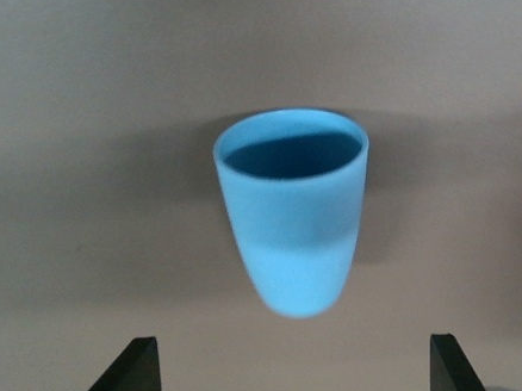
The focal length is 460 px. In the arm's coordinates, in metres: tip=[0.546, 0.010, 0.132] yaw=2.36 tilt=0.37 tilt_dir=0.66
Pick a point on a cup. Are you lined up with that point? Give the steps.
Cup: pixel (290, 162)
Spot straight below the gripper: (309, 230)
Offset right in the picture: about -0.016 m
Offset up in the picture: about 0.007 m
Picture right, in the arm's axes = (cos(yaw), sin(yaw)) = (cos(2.36), sin(2.36)) = (-0.710, 0.704)
Picture up, in the arm's axes = (-sin(yaw), cos(yaw)) = (-0.704, -0.710)
Move = offset right * picture right + offset up * picture up = -0.016 * (-0.710, 0.704) + 0.007 * (-0.704, -0.710) = (0.006, -0.016) m
New position = tip + move = (0.546, 0.010) + (0.006, -0.016) = (0.552, -0.006) m
Distance to move = sqrt(0.006^2 + (-0.016)^2) = 0.017 m
Lined up (within 0.02 m)? 0.017 < 0.02, so yes
